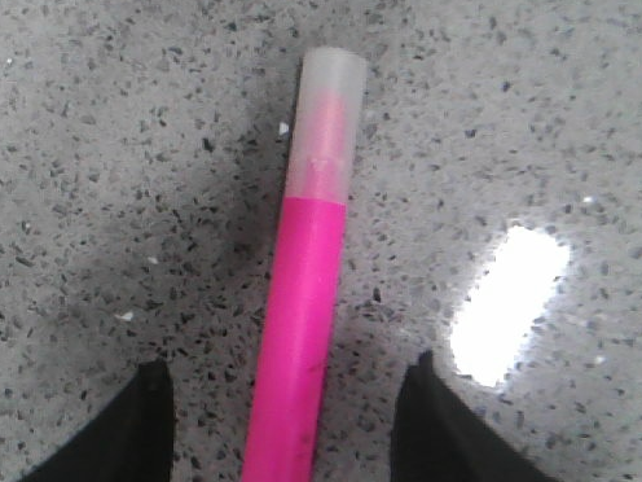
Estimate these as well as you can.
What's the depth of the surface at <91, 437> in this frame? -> 8.4 cm
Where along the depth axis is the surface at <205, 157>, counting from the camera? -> 16.3 cm
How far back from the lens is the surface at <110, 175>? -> 16.4 cm
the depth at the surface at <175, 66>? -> 16.4 cm
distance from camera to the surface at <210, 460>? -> 16.1 cm
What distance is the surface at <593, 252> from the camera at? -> 15.8 cm
